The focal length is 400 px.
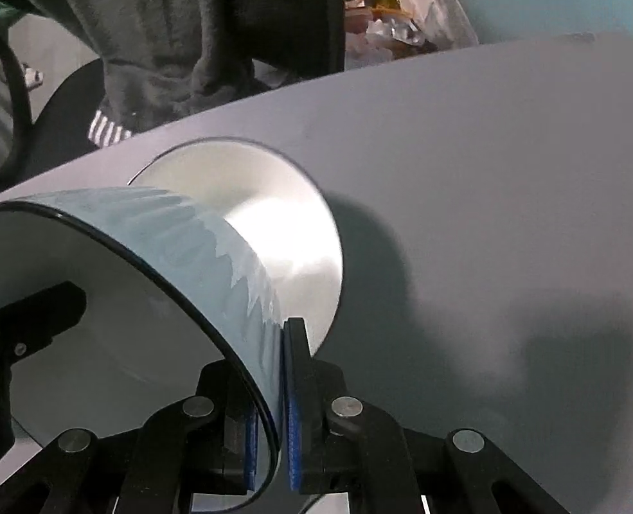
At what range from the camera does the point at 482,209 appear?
0.660 ft

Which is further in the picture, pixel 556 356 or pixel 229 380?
pixel 556 356

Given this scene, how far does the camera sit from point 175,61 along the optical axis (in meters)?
0.36

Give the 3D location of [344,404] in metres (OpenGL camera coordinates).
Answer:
(0.007, -0.032, -0.083)

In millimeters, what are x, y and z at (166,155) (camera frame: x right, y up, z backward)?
(-61, 42, -151)

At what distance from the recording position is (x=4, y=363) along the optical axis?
0.08 metres

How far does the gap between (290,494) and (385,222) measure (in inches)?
6.53

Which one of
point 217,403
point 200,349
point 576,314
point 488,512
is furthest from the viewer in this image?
point 576,314

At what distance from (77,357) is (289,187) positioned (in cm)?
11.0

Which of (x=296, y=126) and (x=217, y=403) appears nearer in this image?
(x=217, y=403)

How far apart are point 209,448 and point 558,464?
23.7cm

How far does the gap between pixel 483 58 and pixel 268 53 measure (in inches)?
8.57

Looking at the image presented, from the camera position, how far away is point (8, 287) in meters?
0.11

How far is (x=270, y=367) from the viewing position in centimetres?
9.3

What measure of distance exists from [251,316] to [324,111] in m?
0.15

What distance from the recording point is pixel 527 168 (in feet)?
0.65

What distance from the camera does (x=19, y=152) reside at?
0.45 meters

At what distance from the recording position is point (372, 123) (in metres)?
0.21

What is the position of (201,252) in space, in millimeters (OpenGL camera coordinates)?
(-27, 1, -90)

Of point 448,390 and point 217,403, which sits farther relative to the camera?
point 448,390

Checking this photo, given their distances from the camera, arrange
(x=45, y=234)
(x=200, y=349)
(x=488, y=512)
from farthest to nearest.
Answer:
(x=200, y=349) > (x=45, y=234) > (x=488, y=512)

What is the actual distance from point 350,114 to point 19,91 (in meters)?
0.51

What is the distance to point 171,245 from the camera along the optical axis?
8.1cm
